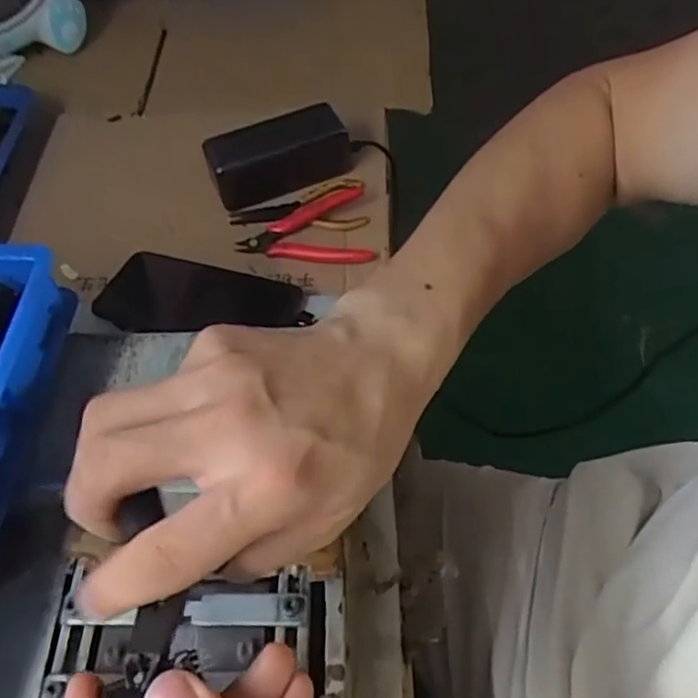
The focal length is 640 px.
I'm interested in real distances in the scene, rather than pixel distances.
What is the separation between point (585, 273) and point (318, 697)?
1.259 feet

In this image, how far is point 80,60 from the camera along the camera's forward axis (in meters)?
0.772

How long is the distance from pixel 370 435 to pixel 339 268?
13.27 inches

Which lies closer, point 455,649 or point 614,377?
point 455,649

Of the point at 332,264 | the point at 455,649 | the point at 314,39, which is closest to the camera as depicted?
the point at 455,649

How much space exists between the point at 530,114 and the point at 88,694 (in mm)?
359

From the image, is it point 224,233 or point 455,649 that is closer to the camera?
point 455,649

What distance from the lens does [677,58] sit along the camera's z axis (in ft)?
1.116

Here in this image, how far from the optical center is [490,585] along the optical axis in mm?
527

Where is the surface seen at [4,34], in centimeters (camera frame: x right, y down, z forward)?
(-38.3, -35.0, 71.6)

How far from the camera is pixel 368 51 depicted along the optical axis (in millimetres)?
953

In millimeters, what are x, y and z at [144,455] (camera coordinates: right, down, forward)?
(-69, 36, 215)

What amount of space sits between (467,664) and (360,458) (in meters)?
0.348

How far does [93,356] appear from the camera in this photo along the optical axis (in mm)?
382

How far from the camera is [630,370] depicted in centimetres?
58.8

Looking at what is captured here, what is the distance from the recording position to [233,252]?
0.576m

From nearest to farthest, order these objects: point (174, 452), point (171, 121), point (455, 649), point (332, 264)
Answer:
point (174, 452)
point (455, 649)
point (332, 264)
point (171, 121)

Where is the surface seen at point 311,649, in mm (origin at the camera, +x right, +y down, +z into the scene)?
(-18, 143, 306)

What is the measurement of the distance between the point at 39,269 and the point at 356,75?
76.7 cm

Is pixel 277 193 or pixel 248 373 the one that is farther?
pixel 277 193

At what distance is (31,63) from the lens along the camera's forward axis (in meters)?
0.748

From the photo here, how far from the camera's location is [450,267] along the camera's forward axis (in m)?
0.299
